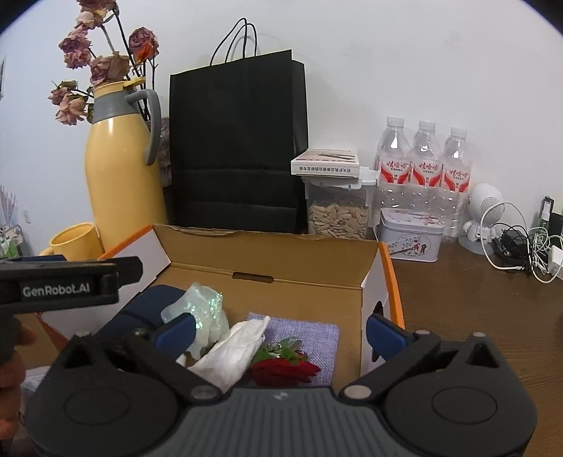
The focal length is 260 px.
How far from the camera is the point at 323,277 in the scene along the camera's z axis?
0.329 metres

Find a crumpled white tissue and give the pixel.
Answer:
(232, 351)

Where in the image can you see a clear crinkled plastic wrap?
(202,309)

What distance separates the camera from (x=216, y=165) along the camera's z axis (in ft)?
1.447

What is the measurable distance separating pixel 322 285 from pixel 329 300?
1.16 inches

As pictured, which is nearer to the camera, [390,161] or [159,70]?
[390,161]

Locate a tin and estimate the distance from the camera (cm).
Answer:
(410, 239), 37.7 cm

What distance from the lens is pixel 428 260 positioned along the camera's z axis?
384mm

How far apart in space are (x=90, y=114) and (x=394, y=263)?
66.4 cm

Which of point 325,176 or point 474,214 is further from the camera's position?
point 474,214

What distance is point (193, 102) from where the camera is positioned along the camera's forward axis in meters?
0.402

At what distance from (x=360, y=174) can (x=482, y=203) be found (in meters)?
0.256

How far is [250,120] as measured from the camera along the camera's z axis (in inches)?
15.23

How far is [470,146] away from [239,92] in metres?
0.445

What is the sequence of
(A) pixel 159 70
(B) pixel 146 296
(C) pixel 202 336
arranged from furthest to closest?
1. (A) pixel 159 70
2. (B) pixel 146 296
3. (C) pixel 202 336

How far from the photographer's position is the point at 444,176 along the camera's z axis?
39.6 cm

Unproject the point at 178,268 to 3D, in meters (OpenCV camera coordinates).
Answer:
(-0.158, 0.023, 0.378)

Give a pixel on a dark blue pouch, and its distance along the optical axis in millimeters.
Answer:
(147, 309), 248 millimeters

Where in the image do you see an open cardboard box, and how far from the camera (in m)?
(267, 256), 0.336 m

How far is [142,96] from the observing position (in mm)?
313

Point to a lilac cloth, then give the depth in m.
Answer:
(310, 330), 0.255 m

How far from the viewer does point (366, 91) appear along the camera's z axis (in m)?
0.405

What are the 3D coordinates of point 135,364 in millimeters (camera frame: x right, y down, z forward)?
(-49, 37, 71)
